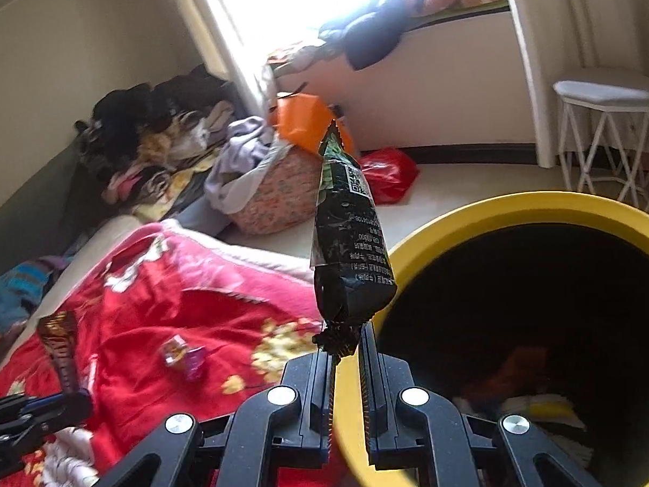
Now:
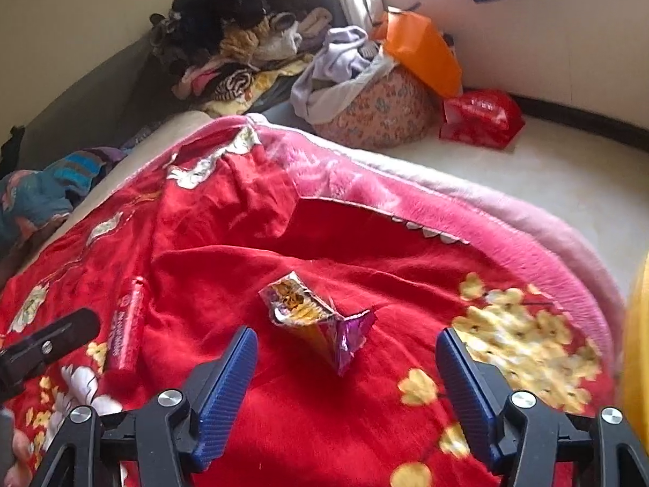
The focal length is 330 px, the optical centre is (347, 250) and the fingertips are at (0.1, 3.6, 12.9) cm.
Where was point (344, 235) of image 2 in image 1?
[208, 309]
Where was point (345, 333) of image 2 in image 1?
[191, 359]
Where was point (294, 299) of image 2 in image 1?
[177, 350]
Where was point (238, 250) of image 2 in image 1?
[151, 329]
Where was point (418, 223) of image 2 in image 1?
[245, 294]
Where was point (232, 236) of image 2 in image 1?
[148, 321]
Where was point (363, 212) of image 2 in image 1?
[216, 294]
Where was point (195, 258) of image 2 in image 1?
[126, 338]
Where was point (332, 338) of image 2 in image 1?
[186, 364]
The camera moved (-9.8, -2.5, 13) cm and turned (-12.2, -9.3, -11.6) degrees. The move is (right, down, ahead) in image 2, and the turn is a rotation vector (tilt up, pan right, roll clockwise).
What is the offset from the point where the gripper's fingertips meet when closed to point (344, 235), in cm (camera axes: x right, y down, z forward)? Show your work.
Same point in image 1: (208, 309)
Lens distortion: too large to triangulate
Estimated depth ≈ 23.6 cm
Right of the camera = (x - centre x) · depth / focal length = (344 - 347) · 23.6 / 330 = -0.2 cm
Down from the camera = (y - centre y) · depth / focal length = (235 - 250) · 23.6 / 330 = -1.1 cm
Offset = (right, down, depth) - fingertips = (-0.2, -1.1, 23.6) - (0.1, 3.6, 12.9) = (-0.3, -4.7, 10.7) cm
If I closed now, would that point be between the fingertips? no
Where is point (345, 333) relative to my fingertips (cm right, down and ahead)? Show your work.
Same point in image 1: (191, 359)
Lens distortion: too large to triangulate
Estimated depth ≈ 14.5 cm
Right of the camera = (x - centre x) · depth / focal length = (345 - 347) · 14.5 / 330 = -0.1 cm
Down from the camera = (y - centre y) · depth / focal length = (333 - 250) · 14.5 / 330 = 3.6 cm
Offset = (right, down, depth) - fingertips = (-0.1, 3.6, 14.5) - (0.1, 3.6, 12.9) = (-0.2, 0.0, 1.6) cm
If I closed now, would that point be between the fingertips? no
